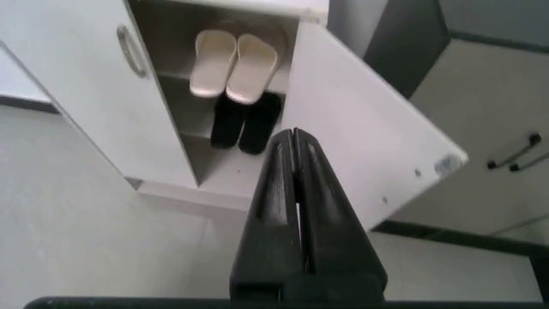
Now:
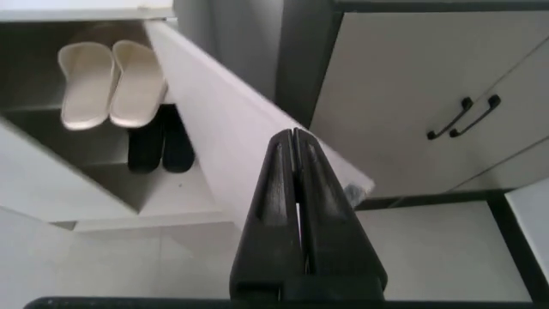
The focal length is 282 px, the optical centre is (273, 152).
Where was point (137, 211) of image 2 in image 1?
[198, 184]
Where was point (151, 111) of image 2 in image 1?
[258, 93]
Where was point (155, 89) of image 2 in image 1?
[263, 78]
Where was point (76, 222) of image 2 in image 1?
[141, 182]
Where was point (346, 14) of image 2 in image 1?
[452, 40]
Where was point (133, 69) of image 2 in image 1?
[247, 59]
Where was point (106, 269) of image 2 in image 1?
[156, 231]
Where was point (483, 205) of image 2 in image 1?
[525, 261]
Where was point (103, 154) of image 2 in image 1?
[191, 126]
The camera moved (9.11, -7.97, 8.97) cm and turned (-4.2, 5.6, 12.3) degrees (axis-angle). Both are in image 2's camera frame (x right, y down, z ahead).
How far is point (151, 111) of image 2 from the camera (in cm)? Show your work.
Same point in image 1: (258, 93)
Lens distortion: small
Corrected for the turn = (258, 93) rotated by (4.2, -5.6, -12.3) degrees = (215, 78)
Disparity in x = 215 − 151 = 64 px
Pixels from centre = 215 − 273 = -58 px
Depth = (focal length × move right − pixels from centre × move ahead) / disparity = (282 × 9.11 − (-58) × 8.97) / 64 = (2569.02 − (-520.26)) / 64 = 3089.28 / 64 = 48.3 cm
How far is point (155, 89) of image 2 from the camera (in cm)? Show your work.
Same point in image 1: (263, 78)
Lens distortion: small
Corrected for the turn = (263, 78) rotated by (4.2, -5.6, -12.3) degrees = (216, 62)
Disparity in x = 216 − 155 = 61 px
Pixels from centre = 216 − 273 = -57 px
Depth = (focal length × move right − pixels from centre × move ahead) / disparity = (282 × 9.11 − (-57) × 8.97) / 61 = (2569.02 − (-511.29)) / 61 = 3080.31 / 61 = 50.5 cm
